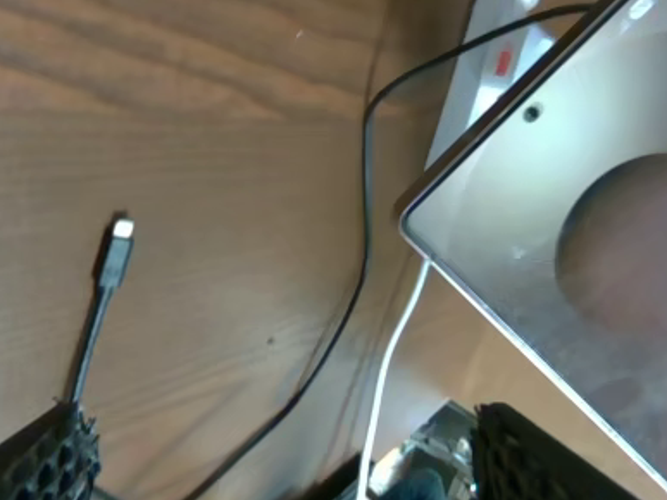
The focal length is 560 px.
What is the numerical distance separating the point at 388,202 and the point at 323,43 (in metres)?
0.17

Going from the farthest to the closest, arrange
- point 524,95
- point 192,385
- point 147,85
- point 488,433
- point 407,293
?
point 407,293 > point 192,385 > point 147,85 > point 524,95 > point 488,433

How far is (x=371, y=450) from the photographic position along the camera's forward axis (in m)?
0.67

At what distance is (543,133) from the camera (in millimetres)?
126

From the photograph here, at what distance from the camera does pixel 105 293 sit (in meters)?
0.24

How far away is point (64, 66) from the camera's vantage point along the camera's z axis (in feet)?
0.61

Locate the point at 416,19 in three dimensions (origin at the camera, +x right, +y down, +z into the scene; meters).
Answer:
(0.054, -0.152, 0.372)

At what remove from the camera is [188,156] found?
252mm

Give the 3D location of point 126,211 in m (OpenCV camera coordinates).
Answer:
(-0.090, -0.017, 0.235)

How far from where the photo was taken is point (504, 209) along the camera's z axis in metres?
0.13

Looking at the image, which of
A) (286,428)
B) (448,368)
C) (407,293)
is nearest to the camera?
(286,428)

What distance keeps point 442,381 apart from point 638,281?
713mm

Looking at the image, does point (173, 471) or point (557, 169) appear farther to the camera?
point (173, 471)

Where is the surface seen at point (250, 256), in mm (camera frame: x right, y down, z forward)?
(-49, 3, 325)

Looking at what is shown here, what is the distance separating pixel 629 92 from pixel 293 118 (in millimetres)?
204

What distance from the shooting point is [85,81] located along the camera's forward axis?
0.20 m

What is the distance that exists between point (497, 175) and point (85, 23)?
0.489 feet

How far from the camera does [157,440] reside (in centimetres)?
32.4

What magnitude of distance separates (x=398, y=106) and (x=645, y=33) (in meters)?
0.28

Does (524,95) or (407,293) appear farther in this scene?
(407,293)

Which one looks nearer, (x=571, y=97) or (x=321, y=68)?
(x=571, y=97)

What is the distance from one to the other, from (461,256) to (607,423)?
69mm

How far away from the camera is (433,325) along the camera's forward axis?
683mm
